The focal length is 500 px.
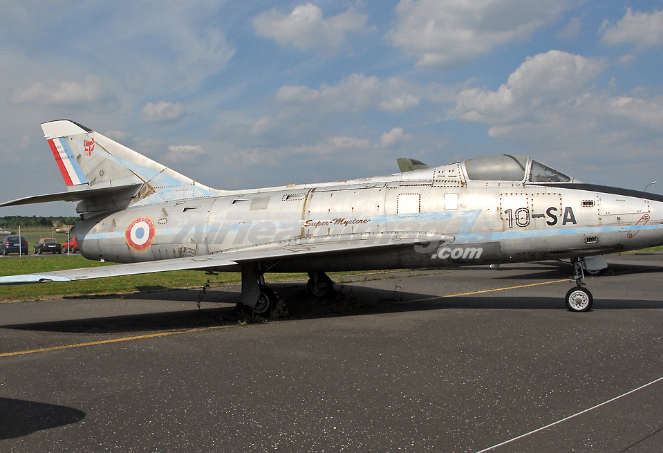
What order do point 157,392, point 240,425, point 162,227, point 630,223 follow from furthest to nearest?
1. point 162,227
2. point 630,223
3. point 157,392
4. point 240,425

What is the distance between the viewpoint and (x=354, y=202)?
1009cm

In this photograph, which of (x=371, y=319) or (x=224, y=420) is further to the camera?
(x=371, y=319)

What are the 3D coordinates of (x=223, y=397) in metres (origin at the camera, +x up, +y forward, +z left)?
(-1.70, 4.89, 1.07)

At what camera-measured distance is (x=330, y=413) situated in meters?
4.37

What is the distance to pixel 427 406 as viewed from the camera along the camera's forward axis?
4499 mm

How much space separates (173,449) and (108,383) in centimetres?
214

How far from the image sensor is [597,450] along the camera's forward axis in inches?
138

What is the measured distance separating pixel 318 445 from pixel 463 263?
6.41 m

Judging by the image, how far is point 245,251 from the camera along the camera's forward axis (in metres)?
10.0

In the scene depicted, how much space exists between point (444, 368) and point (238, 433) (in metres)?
2.69

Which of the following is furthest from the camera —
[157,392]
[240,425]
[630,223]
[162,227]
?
[162,227]

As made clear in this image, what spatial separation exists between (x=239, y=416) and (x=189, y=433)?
1.61 feet

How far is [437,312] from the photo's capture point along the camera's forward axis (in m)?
9.53

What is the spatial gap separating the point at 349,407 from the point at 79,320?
7167 mm

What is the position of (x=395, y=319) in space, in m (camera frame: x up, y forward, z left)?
(-1.69, 8.92, -1.16)

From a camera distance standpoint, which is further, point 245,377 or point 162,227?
point 162,227

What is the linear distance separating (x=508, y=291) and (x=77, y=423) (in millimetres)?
10830

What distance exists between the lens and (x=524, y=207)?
30.0 feet

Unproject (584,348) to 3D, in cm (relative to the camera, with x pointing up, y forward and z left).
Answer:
(-161, 652, -335)

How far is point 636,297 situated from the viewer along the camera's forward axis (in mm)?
11213

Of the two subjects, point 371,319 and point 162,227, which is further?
point 162,227

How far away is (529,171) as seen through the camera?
9.51 m
